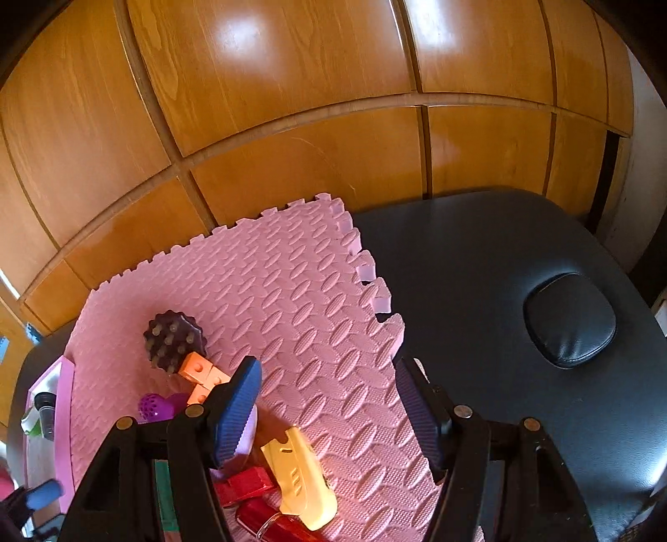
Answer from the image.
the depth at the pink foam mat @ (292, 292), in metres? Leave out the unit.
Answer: 0.262
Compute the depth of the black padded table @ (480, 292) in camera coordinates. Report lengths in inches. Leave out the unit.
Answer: 9.2
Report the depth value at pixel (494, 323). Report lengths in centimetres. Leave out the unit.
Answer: 20.9
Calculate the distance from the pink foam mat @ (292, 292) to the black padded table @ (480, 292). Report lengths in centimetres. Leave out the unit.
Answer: 19.7
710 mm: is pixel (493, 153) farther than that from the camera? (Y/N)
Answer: N
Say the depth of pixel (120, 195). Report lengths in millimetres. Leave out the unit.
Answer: 309
